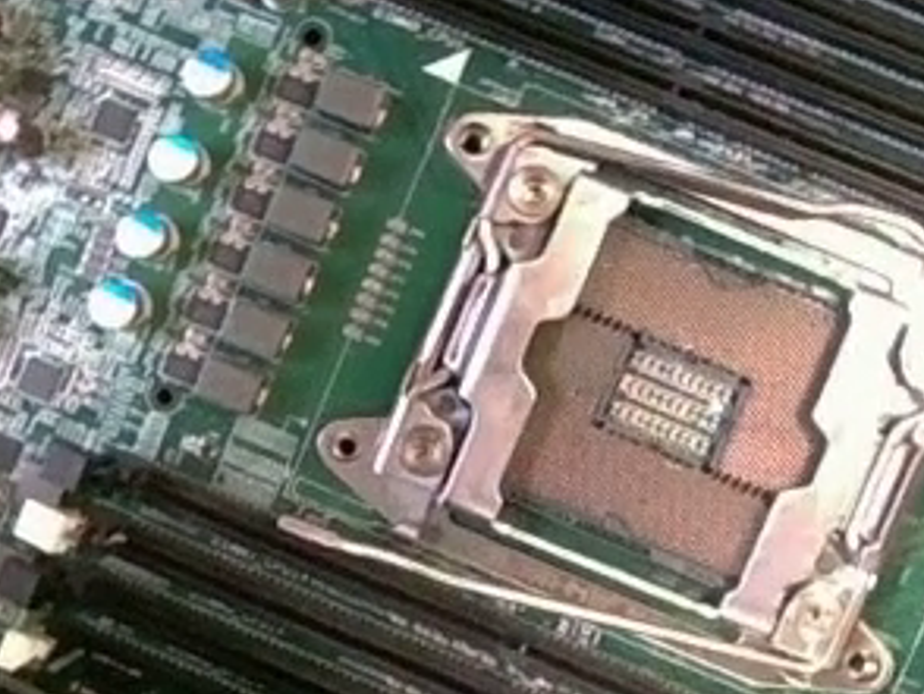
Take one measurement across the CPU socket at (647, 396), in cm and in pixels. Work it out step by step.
Actual size ≈ 8.3 cm
Endpoints: (429, 331), (917, 477)
Size in pixels = sqrt((917 - 429)^2 + (477 - 331)^2) = 509 px
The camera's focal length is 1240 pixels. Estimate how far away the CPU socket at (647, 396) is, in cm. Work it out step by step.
Distance from the camera = focal length * actual size / size in pixels = 1240 * 8.3 / 509 = 20.2 cm
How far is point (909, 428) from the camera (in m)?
0.201
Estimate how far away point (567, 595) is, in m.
0.208
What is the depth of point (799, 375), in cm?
20.4
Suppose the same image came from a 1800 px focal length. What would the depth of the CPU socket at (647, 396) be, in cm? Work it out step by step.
Distance from the camera = focal length * actual size / size in pixels = 1800 * 8.3 / 509 = 29.4 cm
